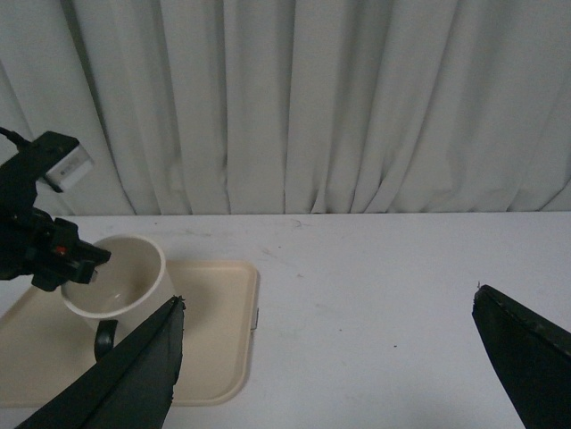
The camera's distance to the white counter at <375, 268> comes out to 53.7 cm.
Between point <403, 237> and point <336, 56>, the one that comes first in depth is point <336, 56>.
Comparing point <58, 346> and point <527, 49>, the more distant object is point <527, 49>.
Taking depth into account, point <494, 82> and the white counter at <375, 268> are 32.2 cm apart.
The distance between the lens and point <312, 275> is 52.3 cm.
In this image, the depth of point <494, 82> is roughly 51.2 cm.
